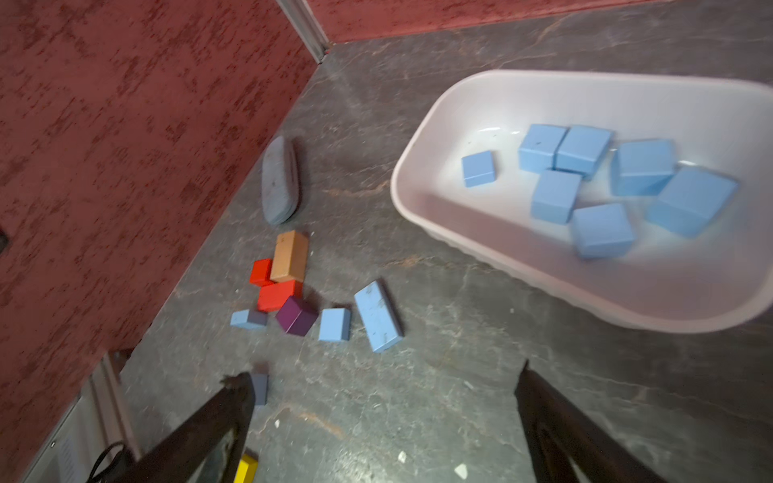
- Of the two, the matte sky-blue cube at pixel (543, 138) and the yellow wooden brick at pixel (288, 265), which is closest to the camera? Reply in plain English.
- The matte sky-blue cube, it seems.
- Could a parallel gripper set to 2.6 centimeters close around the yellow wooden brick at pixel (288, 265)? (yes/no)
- No
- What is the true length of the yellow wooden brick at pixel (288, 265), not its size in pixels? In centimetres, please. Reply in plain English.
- I'd guess 6.1 centimeters.
